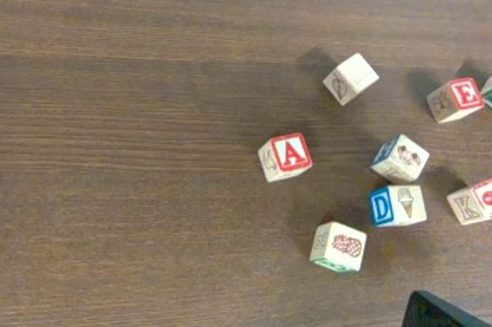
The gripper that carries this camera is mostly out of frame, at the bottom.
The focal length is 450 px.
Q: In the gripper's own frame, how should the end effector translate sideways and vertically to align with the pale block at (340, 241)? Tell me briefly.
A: Move 122 millimetres to the right and 141 millimetres down.
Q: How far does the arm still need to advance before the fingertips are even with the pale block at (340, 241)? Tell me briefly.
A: 219 millimetres or so.
